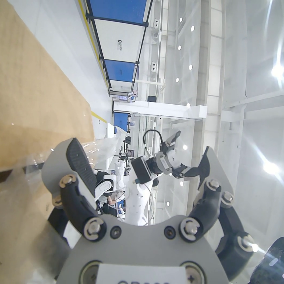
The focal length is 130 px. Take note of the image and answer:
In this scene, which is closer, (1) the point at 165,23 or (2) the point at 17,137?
(2) the point at 17,137

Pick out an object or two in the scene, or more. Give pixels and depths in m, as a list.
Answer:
- cardboard (8,94): 0.078 m

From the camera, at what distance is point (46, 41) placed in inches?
47.83

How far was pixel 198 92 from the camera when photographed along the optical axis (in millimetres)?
5551

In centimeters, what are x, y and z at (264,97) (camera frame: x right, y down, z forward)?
(361.3, -132.2, 350.0)

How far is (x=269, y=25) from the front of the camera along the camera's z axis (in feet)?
10.052

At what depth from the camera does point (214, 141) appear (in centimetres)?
532.8

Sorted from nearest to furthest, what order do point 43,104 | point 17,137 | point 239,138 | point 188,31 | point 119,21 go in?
point 17,137 < point 43,104 < point 119,21 < point 239,138 < point 188,31

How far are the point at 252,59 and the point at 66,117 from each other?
18.809ft

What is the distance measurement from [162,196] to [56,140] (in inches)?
311.83

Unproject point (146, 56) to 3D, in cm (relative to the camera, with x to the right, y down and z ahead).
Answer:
(19.7, -423.1, 626.6)

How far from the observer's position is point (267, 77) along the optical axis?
338.2 cm

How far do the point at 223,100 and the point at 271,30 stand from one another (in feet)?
8.227

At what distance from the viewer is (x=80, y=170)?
0.092 m

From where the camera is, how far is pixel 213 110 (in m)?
5.064

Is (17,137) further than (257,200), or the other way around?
(257,200)

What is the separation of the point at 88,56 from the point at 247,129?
5035mm

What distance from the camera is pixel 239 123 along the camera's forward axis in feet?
14.323
